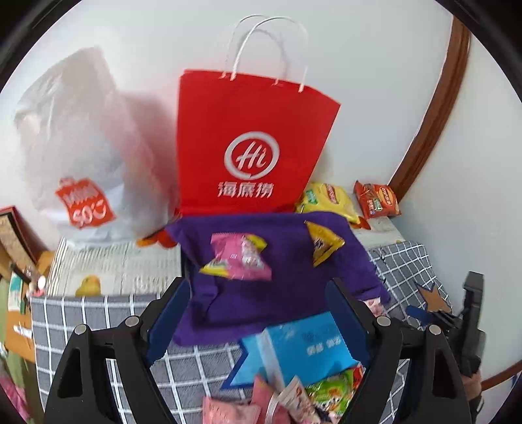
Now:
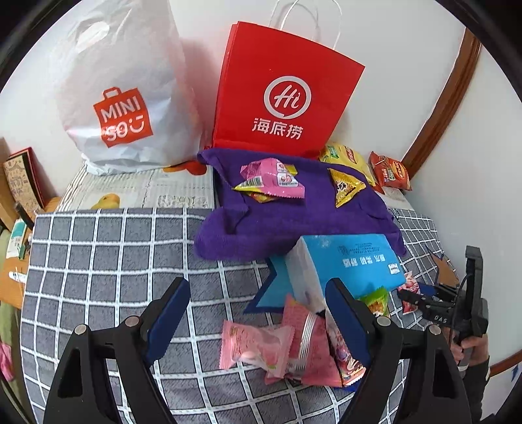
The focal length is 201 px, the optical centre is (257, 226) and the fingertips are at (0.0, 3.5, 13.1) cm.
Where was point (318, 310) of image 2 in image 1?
[280, 392]
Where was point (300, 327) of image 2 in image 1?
[265, 407]
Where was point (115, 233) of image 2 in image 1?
[100, 321]
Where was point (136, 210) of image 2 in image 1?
[115, 298]
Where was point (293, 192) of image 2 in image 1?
[259, 275]
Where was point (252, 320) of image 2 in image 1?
[227, 395]
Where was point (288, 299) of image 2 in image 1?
[256, 382]
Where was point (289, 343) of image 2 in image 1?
[255, 420]
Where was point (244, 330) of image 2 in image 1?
[219, 408]
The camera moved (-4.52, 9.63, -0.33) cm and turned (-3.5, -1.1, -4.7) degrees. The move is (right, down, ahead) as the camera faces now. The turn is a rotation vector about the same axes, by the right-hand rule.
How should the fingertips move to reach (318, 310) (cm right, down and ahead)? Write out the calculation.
Match in image 1: (280, 392)
Lens distortion: too large to triangulate
Depth ≈ 18.5 cm
Right of the camera ≈ 6.2 cm
Down from the camera ≈ 8.5 cm
Offset = (right, down, depth) − fingertips = (6.2, 8.5, 18.5) − (0.0, 3.5, 13.1) = (6.2, 5.0, 5.4) cm
Between the fingers? no
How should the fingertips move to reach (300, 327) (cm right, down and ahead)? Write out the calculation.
Match in image 1: (265, 407)
Lens distortion: too large to triangulate
Depth ≈ 17.0 cm
Right of the camera ≈ 4.1 cm
Down from the camera ≈ 9.5 cm
Offset = (right, down, depth) − fingertips = (4.1, 9.5, 17.0) − (0.0, 3.5, 13.1) = (4.1, 6.0, 3.9) cm
Between the fingers? no
